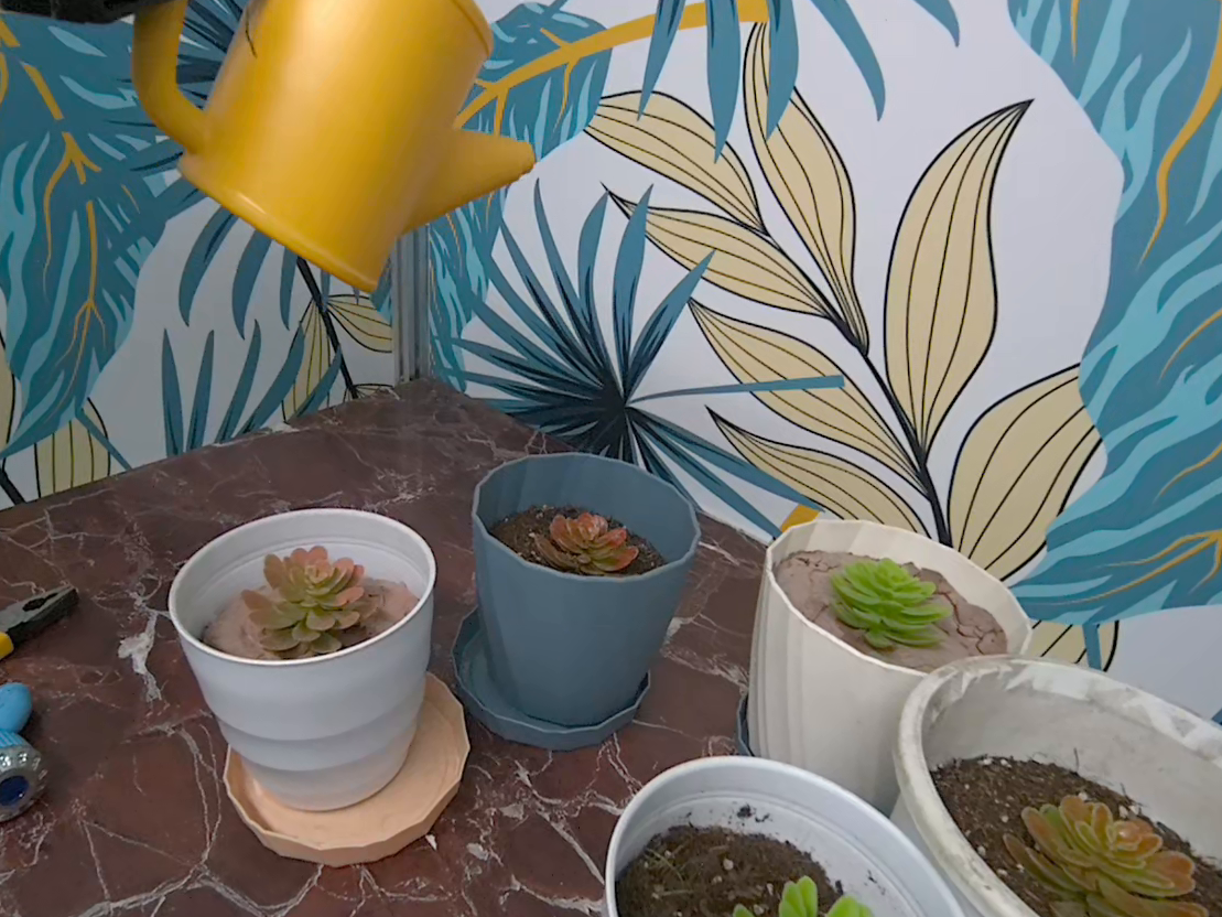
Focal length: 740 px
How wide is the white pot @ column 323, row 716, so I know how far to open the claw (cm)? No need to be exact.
About 11 cm, judging by the image.

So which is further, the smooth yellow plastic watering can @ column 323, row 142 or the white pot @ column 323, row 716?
The white pot is more distant.

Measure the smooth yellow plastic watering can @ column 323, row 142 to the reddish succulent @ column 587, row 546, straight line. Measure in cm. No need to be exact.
About 25 cm, straight-line.

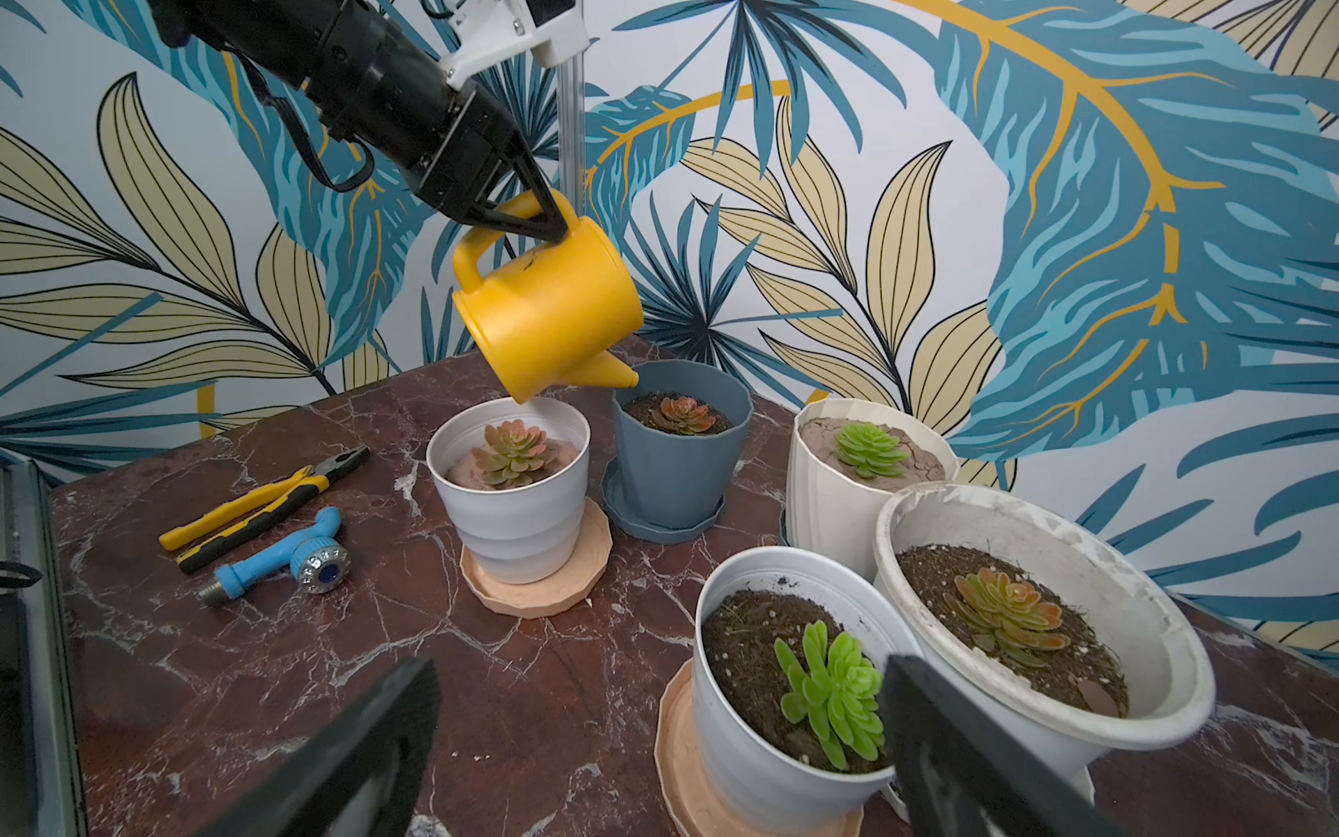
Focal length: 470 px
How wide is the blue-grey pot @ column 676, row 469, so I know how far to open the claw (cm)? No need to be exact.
About 12 cm, judging by the image.

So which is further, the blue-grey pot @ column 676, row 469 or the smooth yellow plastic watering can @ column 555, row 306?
The blue-grey pot is more distant.

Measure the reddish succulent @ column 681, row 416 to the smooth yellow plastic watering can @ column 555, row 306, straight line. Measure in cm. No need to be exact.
About 19 cm, straight-line.

